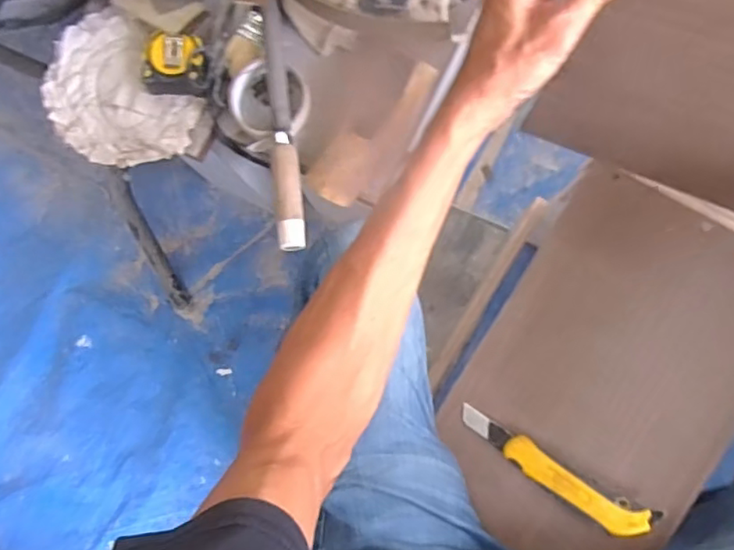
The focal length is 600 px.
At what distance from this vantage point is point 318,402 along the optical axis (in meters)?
0.366

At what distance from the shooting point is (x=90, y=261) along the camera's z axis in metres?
1.125

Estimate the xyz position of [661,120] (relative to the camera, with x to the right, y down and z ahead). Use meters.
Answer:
(0.227, -0.118, 0.493)

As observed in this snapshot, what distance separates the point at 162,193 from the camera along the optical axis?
1.141 metres

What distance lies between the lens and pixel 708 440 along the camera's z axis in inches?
23.67

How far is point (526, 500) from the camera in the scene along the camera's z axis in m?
0.607

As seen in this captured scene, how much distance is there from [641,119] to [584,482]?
0.330m

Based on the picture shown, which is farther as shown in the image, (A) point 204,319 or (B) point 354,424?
(A) point 204,319

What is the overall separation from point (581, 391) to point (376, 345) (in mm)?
329

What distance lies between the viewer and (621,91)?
48.8 centimetres

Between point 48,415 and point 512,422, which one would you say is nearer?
point 512,422

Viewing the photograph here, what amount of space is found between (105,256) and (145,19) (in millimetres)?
601

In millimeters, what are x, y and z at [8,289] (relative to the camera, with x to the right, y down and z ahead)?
(-706, 30, 1140)

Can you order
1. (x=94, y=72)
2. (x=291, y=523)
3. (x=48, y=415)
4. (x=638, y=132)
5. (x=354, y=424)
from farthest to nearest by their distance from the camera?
(x=48, y=415) → (x=94, y=72) → (x=638, y=132) → (x=354, y=424) → (x=291, y=523)

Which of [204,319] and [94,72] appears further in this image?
[204,319]

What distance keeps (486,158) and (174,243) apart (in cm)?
59.5

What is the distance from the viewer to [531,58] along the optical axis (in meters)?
0.374

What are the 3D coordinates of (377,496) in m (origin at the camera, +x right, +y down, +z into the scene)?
(0.008, 0.187, 0.498)

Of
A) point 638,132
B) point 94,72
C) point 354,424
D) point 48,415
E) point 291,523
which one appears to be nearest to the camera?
point 291,523

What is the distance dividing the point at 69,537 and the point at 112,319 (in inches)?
16.28

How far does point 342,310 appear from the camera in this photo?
0.380 m

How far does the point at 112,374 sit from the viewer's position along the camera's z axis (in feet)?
3.641

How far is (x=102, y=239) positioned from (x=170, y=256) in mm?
145
